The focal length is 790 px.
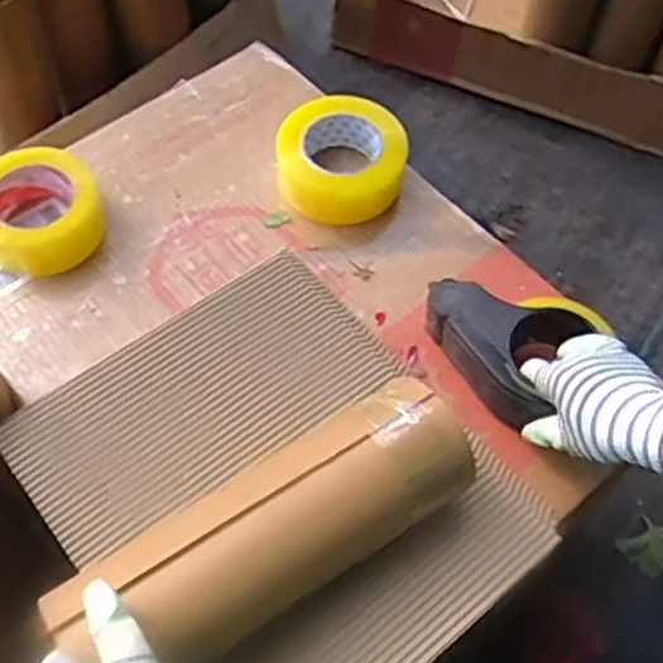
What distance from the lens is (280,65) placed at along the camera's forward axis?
916 millimetres

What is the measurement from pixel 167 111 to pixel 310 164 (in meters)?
0.202

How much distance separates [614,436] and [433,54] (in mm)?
905

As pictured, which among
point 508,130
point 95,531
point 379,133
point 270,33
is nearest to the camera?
point 95,531

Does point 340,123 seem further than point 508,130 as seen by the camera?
No

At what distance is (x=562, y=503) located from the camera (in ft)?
2.172

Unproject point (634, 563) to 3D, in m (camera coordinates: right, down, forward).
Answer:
(0.340, 0.262, 0.910)

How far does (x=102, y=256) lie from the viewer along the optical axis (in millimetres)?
769

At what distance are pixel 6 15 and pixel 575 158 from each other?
0.851 metres

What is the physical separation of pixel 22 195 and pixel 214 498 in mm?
390

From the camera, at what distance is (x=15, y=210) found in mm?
791

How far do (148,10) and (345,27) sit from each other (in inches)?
16.15

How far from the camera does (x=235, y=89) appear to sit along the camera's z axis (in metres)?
0.881

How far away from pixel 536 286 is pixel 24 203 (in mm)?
521

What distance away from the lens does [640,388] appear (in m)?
0.589

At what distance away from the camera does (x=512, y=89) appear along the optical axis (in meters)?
1.298

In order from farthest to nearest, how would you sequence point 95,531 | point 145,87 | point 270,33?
1. point 270,33
2. point 145,87
3. point 95,531

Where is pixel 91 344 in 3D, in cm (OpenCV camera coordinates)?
(-22.3, 1.2, 71.9)

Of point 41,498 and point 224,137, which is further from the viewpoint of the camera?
point 224,137

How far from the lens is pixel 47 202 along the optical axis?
79.4 centimetres

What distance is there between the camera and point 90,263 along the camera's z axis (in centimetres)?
76.4

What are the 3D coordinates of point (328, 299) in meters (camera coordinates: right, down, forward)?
(-0.003, -0.029, 0.737)

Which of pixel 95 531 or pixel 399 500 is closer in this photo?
pixel 399 500
